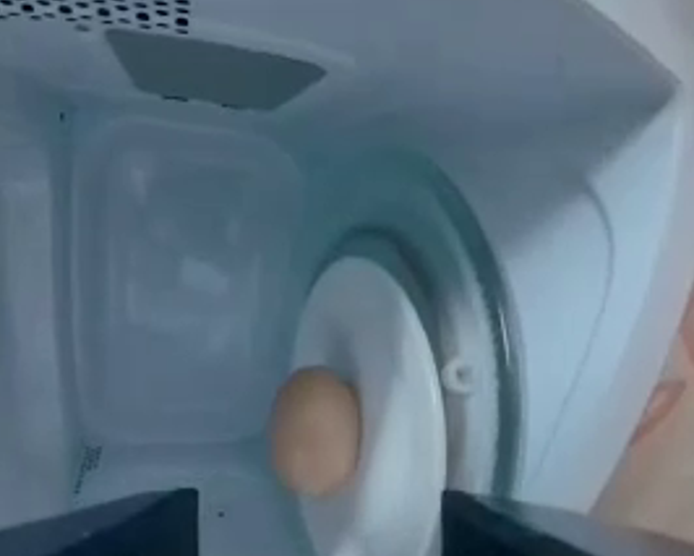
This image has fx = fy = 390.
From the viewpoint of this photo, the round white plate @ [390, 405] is 0.153 m away.
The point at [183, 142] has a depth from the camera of 0.253 m.
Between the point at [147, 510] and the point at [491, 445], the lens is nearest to the point at [147, 510].
